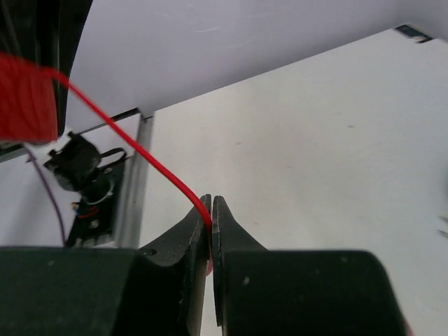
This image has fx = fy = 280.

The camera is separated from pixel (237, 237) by 9.0cm.
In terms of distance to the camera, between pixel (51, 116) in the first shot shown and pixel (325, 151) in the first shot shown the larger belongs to pixel (325, 151) in the first shot shown.
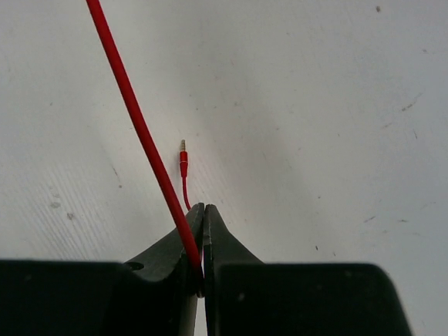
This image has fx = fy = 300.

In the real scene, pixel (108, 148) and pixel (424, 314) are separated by 38.3cm, point to point.
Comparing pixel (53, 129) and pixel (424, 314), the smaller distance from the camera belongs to pixel (53, 129).
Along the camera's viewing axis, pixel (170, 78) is 27.8cm out.
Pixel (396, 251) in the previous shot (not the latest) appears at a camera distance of 33.9cm.
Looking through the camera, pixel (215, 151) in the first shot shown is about 57.9cm away.
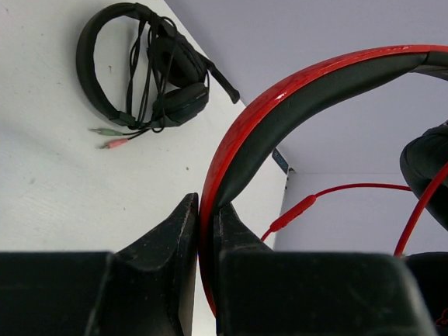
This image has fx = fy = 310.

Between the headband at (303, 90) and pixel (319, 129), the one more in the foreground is the headband at (303, 90).
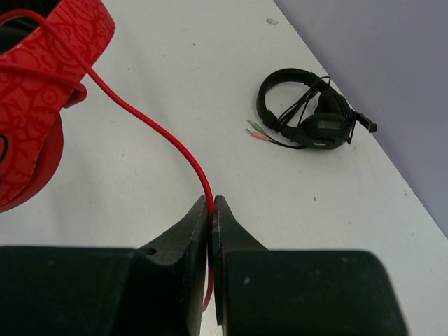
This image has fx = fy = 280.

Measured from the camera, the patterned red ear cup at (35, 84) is 12.6cm away.
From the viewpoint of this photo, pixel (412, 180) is 55.1cm away.
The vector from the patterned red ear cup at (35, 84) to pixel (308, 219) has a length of 43.0cm.
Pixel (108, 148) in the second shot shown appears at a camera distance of 26.2cm.
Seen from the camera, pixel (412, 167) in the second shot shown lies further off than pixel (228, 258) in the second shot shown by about 25.7cm.
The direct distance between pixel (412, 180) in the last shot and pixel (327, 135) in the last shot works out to 22.8cm.
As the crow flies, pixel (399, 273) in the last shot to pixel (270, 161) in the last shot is 29.0cm.
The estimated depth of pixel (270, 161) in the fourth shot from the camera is 50.1cm.
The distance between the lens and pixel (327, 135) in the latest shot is 47.8cm.
